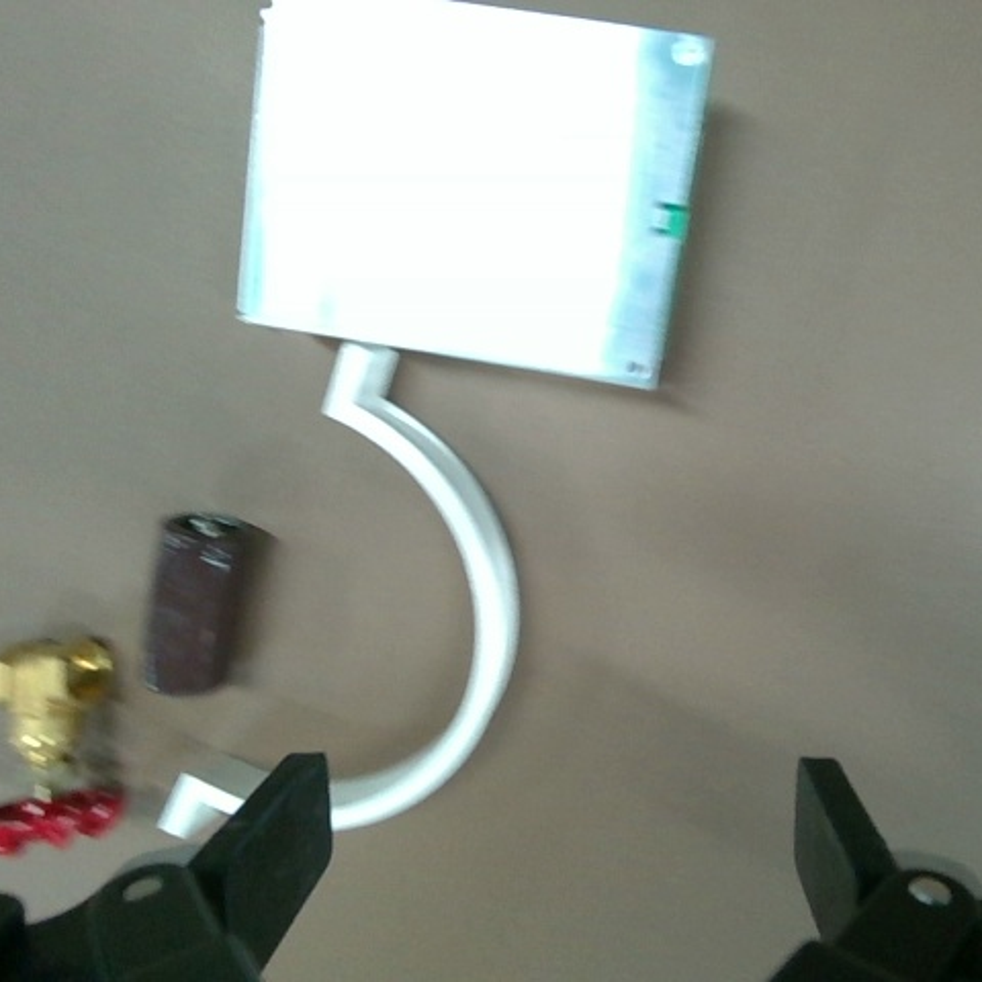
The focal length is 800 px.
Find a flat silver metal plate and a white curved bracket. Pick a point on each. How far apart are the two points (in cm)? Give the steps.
Flat silver metal plate: pixel (442, 197), depth ≈ 23.2 cm
White curved bracket: pixel (496, 596), depth ≈ 26.7 cm
Offset in the image plane ≈ 12.2 cm
Depth offset = 26.7 - 23.2 = 3.5 cm
Straight-line distance = sqrt(offset in the image plane^2 + depth offset^2) = sqrt(12.2^2 + 3.5^2) = 12.7 cm
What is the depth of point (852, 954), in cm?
8.7
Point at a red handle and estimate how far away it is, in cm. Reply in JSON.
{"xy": [46, 821], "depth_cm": 28.3}
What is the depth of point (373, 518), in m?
0.29
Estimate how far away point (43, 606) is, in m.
0.31
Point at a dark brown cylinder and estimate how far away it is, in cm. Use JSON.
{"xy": [201, 598], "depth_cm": 27.8}
